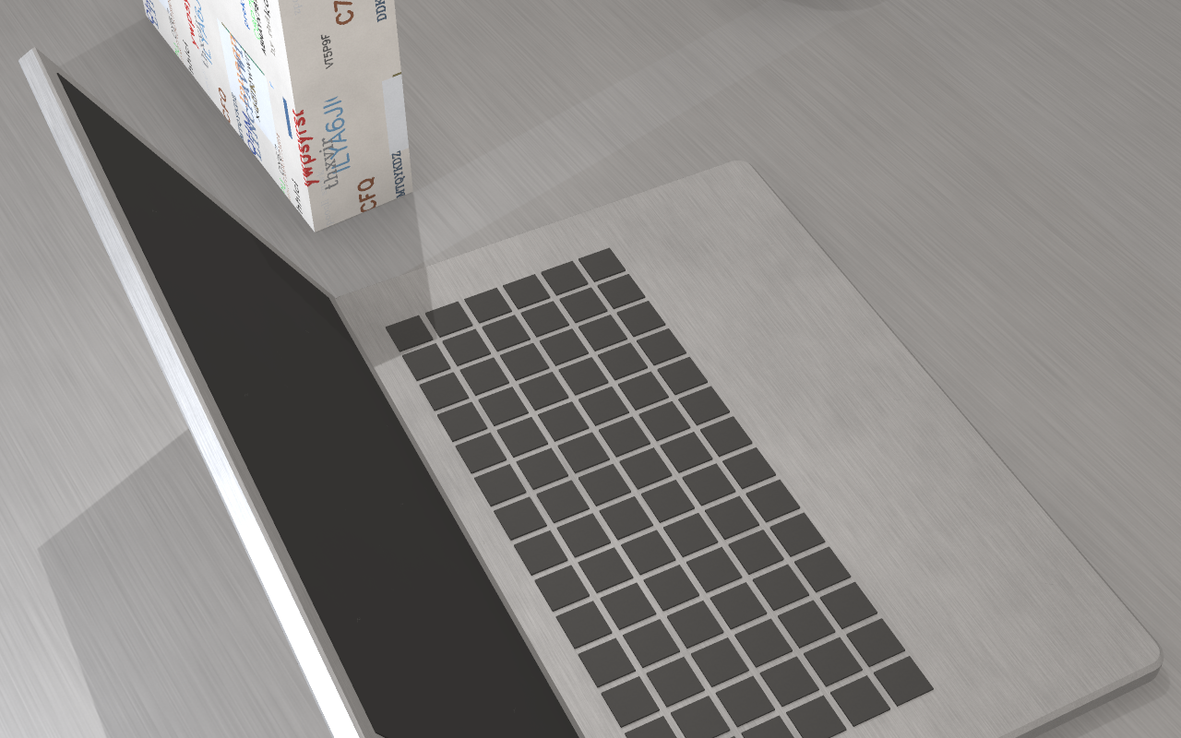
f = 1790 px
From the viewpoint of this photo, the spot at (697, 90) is 916 millimeters away.
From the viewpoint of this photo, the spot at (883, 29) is 950 millimeters away.
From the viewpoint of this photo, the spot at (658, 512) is 718 millimeters away.
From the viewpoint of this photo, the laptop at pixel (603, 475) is 731 millimeters away.
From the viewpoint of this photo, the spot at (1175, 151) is 885 millimeters away.
